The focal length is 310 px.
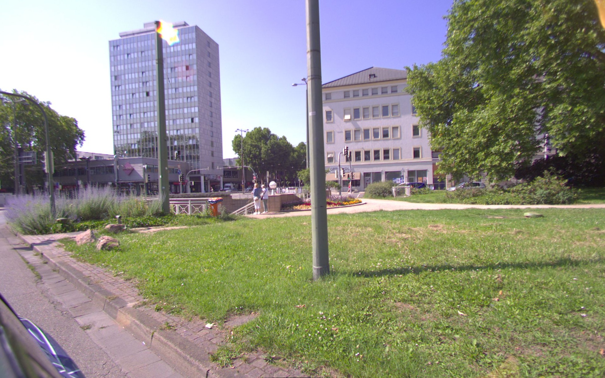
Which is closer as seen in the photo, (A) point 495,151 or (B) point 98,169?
(A) point 495,151

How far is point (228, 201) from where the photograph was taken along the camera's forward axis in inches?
1460

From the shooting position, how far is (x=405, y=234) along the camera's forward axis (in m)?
5.72

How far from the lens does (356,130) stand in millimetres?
55289

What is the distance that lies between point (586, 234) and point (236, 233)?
6.53 metres

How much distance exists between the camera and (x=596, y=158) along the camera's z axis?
2792 centimetres

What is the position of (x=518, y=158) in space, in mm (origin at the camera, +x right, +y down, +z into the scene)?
(13413, -1752, 19078)

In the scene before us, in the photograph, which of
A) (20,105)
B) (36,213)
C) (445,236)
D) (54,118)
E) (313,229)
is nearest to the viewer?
(445,236)

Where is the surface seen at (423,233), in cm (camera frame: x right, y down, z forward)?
(237, 84, 596)

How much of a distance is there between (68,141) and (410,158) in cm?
6996

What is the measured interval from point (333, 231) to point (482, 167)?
1757 centimetres

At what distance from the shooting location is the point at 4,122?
207ft

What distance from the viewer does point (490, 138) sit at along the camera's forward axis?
896 inches

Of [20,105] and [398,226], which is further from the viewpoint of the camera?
[20,105]

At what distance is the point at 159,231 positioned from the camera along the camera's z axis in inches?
385

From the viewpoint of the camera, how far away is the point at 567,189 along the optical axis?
55.5ft

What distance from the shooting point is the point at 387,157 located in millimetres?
54155

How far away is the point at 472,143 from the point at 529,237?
17.9 meters

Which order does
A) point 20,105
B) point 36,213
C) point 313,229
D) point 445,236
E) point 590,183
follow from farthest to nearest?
point 20,105 → point 590,183 → point 36,213 → point 313,229 → point 445,236

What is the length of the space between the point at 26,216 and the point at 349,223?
11448 mm

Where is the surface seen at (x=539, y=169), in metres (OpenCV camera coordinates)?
(23.04, -1.74, 29.97)

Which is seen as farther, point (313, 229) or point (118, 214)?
point (118, 214)

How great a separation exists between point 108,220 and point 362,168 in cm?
4715
